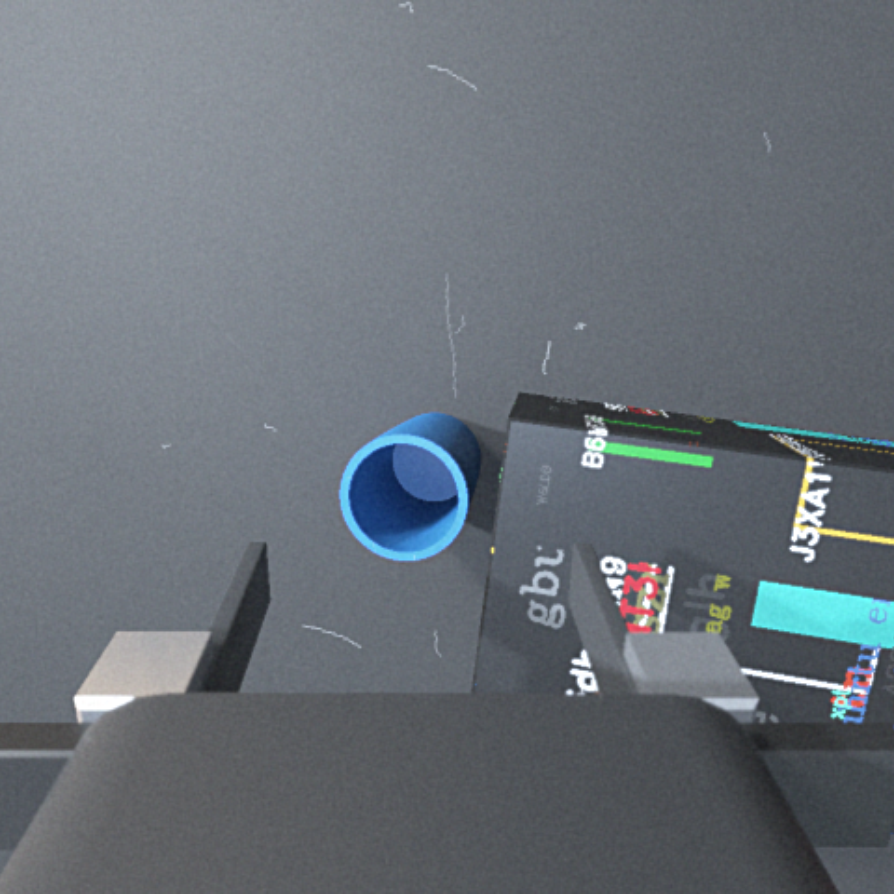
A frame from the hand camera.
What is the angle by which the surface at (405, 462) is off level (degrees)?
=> Approx. 1 deg
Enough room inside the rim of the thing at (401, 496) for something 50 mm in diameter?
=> No
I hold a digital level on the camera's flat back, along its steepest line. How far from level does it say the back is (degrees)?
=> Approx. 13 deg
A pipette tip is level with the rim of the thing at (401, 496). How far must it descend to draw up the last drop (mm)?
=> Approx. 46 mm
